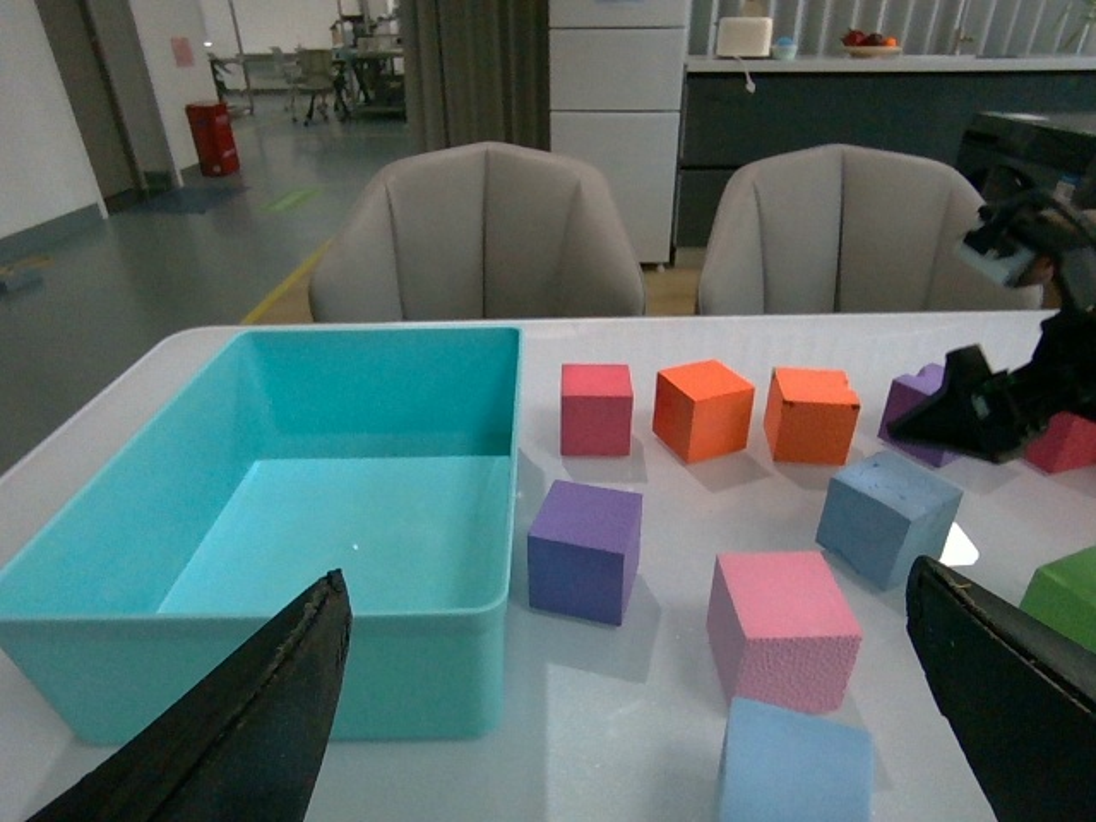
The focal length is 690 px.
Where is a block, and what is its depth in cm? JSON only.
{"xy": [785, 634], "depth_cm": 33.3}
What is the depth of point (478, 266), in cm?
102.2
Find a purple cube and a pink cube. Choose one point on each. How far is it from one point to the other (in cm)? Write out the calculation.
Purple cube: at (903, 393), depth ≈ 56.5 cm
Pink cube: at (595, 420), depth ≈ 56.4 cm
Gap across the image ≈ 25.8 cm
Depth gap = 56.5 - 56.4 = 0.1 cm
Straight-line distance = √(gap across the image² + depth gap²) = √(25.8² + 0.1²) = 25.8 cm
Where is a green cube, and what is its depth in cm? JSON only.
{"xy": [1059, 598], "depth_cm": 36.3}
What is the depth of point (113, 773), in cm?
6.6
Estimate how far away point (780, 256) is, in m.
1.02
